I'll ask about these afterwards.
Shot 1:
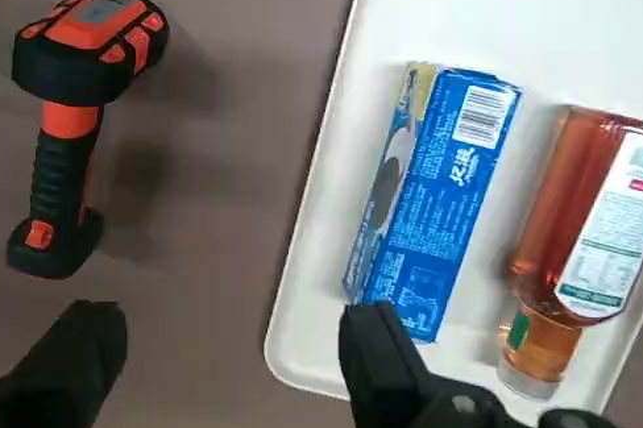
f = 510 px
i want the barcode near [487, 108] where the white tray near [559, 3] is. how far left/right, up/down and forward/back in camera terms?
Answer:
right: 6.5 cm, up: 7.4 cm and forward: 3.6 cm
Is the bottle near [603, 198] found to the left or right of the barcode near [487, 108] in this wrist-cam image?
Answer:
right
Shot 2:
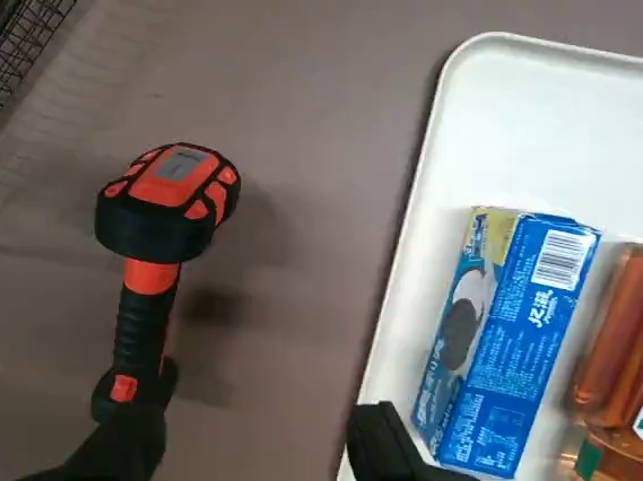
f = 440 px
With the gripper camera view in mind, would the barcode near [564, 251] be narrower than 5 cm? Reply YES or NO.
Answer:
YES
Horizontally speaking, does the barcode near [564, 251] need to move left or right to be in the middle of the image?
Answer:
left
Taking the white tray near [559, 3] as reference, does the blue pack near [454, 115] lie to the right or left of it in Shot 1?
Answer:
left
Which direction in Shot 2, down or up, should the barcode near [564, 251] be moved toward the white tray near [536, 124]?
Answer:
up
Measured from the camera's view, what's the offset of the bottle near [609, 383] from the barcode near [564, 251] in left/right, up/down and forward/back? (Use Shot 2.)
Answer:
right: 6.2 cm, down: 9.1 cm and forward: 4.6 cm
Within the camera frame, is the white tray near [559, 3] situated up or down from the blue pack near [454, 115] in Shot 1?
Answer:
up
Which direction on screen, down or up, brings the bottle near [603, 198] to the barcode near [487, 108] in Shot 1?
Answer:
up
